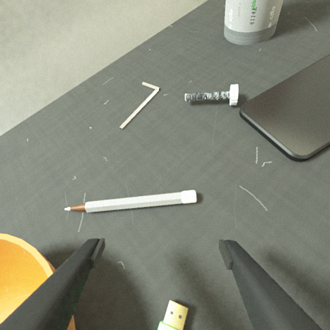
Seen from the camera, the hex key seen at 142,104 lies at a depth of 22.8 cm.
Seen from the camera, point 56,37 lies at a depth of 41.9 cm.
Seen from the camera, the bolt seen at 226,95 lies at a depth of 20.1 cm.
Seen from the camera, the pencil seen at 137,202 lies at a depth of 16.3 cm.
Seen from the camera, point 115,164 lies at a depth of 19.7 cm.
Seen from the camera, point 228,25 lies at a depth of 25.1 cm.
